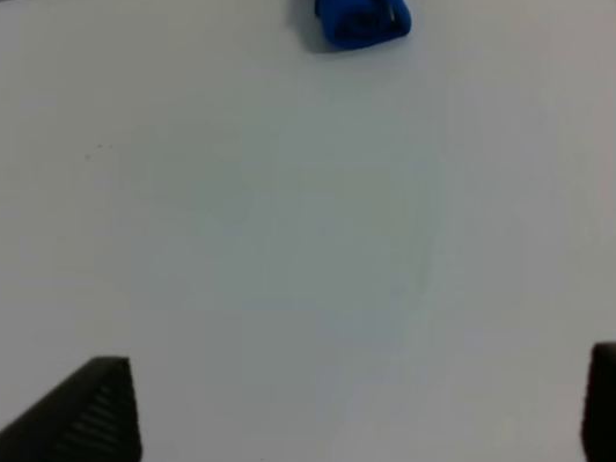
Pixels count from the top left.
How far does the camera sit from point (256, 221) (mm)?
360 mm
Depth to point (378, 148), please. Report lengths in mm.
384 mm
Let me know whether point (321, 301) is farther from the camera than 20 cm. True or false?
True
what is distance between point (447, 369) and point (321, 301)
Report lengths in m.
0.065 m
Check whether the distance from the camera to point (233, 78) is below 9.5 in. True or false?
False
